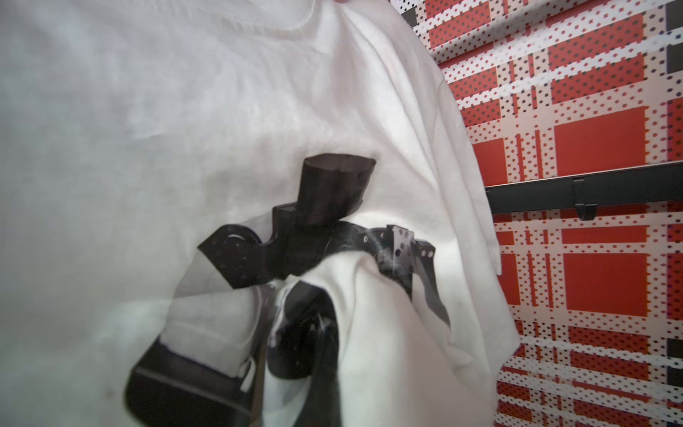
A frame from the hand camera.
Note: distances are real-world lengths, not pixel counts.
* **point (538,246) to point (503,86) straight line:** 0.189 m.
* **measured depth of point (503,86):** 0.282 m.
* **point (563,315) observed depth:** 0.305 m.
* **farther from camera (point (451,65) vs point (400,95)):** Point (451,65).
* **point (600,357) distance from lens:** 0.296 m.
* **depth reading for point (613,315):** 0.279 m.
